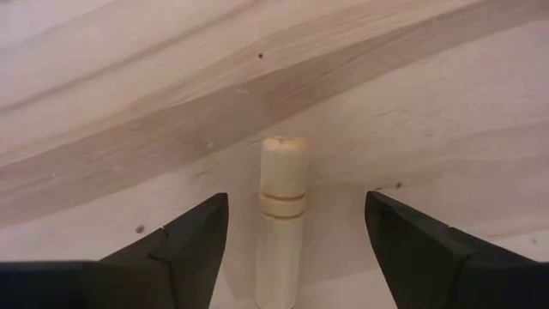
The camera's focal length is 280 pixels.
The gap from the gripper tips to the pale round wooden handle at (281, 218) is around 1.1 centimetres.
